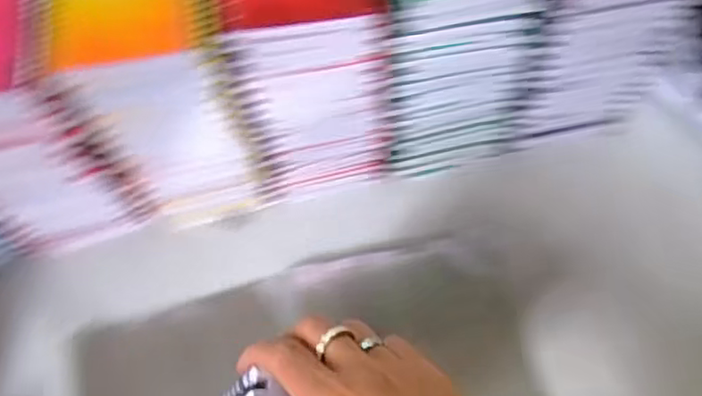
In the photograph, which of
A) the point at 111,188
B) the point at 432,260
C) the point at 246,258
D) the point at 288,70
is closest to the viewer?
the point at 288,70

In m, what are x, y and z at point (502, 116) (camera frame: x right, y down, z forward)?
(0.114, -0.062, 0.494)

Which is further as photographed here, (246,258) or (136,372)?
(246,258)

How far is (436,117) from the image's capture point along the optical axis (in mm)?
482

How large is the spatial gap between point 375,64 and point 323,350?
0.19m

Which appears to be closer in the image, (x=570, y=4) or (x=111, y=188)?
(x=570, y=4)

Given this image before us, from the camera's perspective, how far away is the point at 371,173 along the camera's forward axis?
20.54 inches

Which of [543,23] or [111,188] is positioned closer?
[543,23]

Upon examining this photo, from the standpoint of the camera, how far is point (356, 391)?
26.8cm

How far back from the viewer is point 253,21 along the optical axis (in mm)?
364

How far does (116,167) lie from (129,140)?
2.3cm

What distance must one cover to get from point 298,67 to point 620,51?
0.23m

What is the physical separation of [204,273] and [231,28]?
28.0cm

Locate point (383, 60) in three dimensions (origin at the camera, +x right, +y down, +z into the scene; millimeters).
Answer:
(20, -87, 409)

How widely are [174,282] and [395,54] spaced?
29.1 centimetres

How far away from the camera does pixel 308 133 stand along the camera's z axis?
462 millimetres

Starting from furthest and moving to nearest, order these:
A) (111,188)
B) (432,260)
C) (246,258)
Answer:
(246,258), (432,260), (111,188)

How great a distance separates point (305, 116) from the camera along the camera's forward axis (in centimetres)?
44.3

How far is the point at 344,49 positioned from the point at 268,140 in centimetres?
10.2

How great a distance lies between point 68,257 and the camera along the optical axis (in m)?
0.53

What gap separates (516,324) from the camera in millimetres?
469

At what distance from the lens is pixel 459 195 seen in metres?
0.55

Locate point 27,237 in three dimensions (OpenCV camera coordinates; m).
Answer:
(-0.249, 0.030, 0.502)
